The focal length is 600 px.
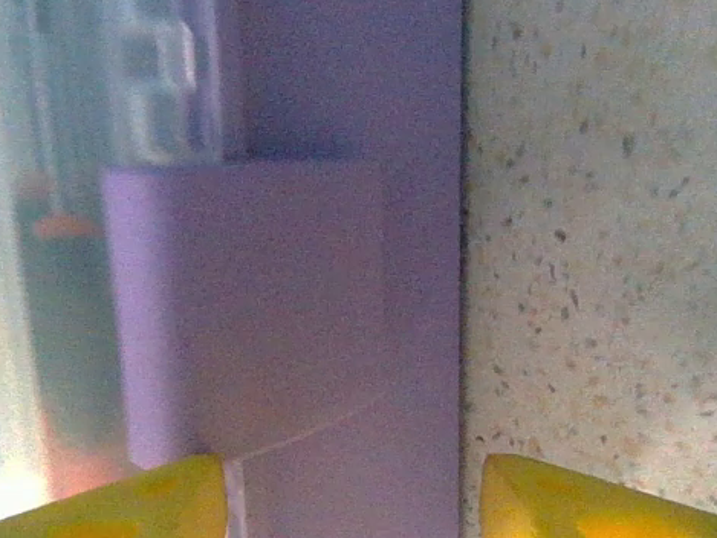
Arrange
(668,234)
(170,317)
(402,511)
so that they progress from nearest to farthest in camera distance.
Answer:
(170,317)
(668,234)
(402,511)

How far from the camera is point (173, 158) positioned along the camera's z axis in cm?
9.2

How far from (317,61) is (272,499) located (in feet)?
0.26

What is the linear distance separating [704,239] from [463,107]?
2.36 inches

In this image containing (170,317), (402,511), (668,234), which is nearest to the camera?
(170,317)

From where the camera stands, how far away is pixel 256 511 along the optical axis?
0.352ft

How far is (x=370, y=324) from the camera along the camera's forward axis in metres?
0.12

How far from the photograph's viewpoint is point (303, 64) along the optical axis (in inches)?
4.16

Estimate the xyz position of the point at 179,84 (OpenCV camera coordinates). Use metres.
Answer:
(-0.027, -0.028, 0.090)

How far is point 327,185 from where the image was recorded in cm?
10.4

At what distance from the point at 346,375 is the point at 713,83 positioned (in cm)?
8.1

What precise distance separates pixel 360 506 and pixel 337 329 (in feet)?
0.14

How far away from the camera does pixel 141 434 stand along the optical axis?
9.1cm

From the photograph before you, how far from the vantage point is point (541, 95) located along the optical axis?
12.5 centimetres

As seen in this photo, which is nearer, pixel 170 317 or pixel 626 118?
pixel 170 317

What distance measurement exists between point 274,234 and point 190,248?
0.02 m

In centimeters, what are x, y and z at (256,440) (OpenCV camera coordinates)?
(-1.7, 2.8, 9.9)

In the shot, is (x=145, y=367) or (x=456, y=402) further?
(x=456, y=402)

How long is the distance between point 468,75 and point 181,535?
11.2 centimetres

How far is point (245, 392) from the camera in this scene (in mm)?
96

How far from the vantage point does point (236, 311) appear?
0.09 m

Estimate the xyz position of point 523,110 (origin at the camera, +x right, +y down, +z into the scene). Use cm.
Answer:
(3.5, -3.4, 12.8)

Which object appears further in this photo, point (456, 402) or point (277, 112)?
point (456, 402)
